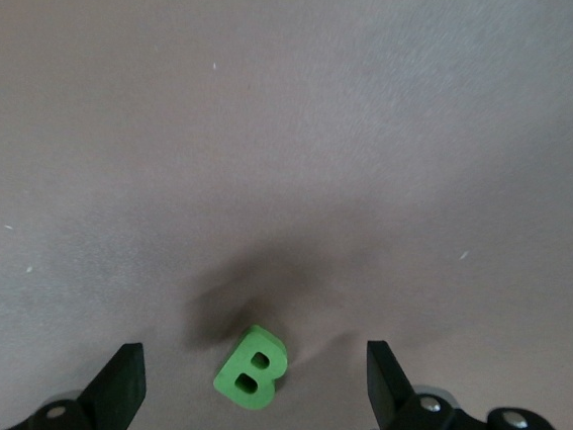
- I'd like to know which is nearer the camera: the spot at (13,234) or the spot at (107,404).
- The spot at (107,404)
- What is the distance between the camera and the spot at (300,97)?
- Around 15.9cm
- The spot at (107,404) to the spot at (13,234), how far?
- Around 9.7cm
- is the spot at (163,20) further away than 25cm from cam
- No
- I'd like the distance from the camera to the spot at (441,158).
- Around 16.0cm
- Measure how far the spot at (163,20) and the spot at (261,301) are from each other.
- Around 12.3cm
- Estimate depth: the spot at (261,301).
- Around 16.9cm
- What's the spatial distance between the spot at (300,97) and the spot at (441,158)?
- Around 6.2cm
